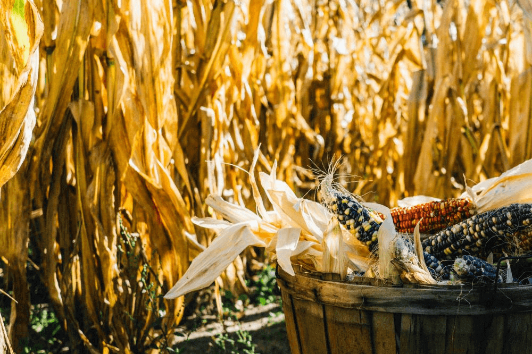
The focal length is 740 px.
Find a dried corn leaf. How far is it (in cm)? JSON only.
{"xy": [214, 260], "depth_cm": 97.0}
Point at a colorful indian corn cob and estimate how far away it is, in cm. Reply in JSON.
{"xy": [432, 215], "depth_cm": 102.2}
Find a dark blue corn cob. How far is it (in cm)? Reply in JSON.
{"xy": [476, 270], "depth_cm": 84.5}
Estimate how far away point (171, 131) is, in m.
1.203
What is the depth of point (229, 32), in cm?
125.9
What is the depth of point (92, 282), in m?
1.157
